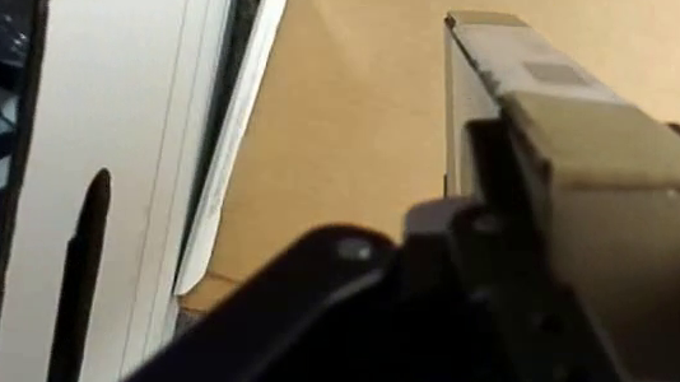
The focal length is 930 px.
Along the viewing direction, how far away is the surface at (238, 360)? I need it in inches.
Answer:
It's roughly 4.0 in from the lens.
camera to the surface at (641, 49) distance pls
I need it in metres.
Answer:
I'd estimate 0.480 m.
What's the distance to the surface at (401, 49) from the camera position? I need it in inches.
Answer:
Estimated at 19.1 in.
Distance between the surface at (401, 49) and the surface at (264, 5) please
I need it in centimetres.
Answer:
Somewhere around 7.6 cm.
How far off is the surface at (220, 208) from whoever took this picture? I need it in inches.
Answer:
The surface at (220, 208) sits about 20.3 in away.
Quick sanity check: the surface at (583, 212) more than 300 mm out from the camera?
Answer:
No
